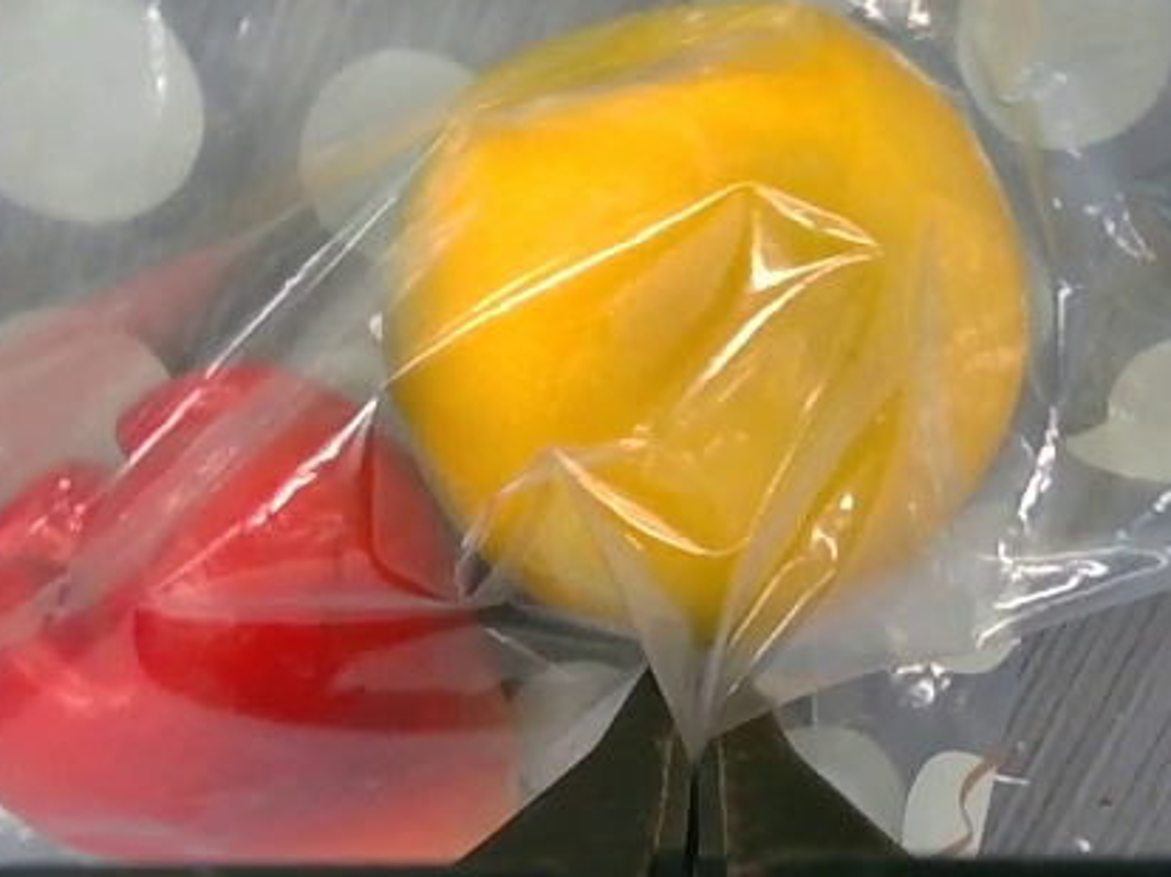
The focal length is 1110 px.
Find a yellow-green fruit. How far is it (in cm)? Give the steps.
Location: (711, 312)
Endpoints: (424, 457), (991, 173)
Size in the image = √((991 − 424)² + (457 − 173)²) = 634 px
Real size ≈ 7.4 cm
Depth = focal length × real size / size in the image = 1110 × 7.4 / 634 = 13.0 cm
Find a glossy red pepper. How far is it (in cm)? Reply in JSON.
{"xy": [202, 652], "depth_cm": 12.6}
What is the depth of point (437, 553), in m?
0.135
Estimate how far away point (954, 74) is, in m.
0.155
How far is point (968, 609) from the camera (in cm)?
17.6
